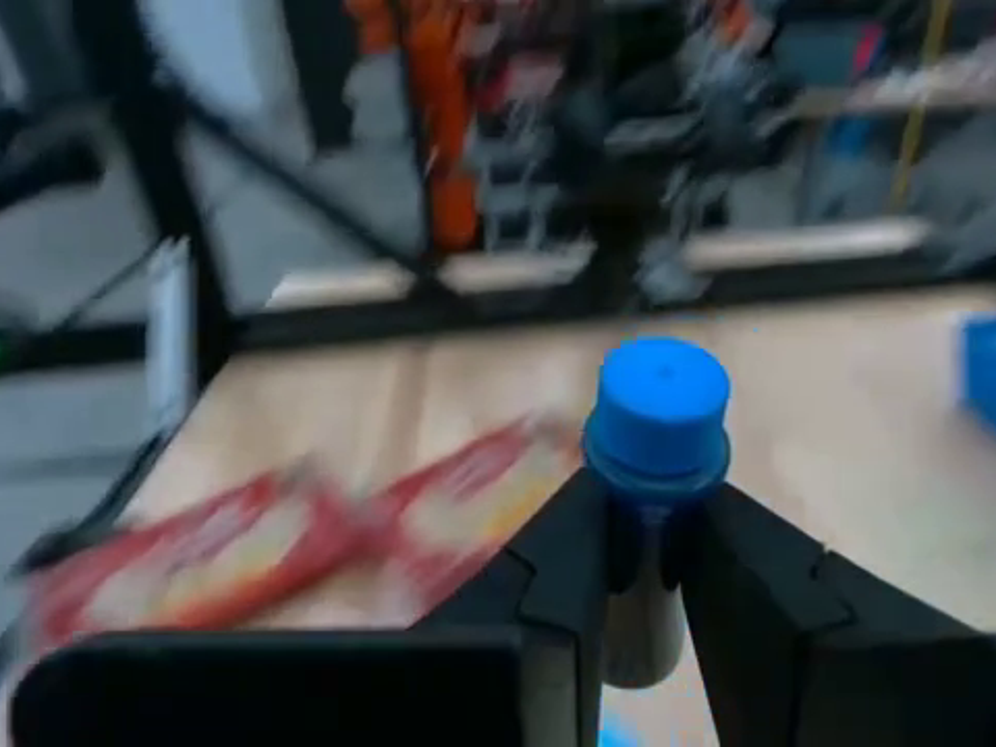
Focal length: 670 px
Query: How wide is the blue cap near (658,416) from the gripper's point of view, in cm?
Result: 1.8 cm
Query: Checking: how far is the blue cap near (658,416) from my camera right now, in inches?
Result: 3.2 in
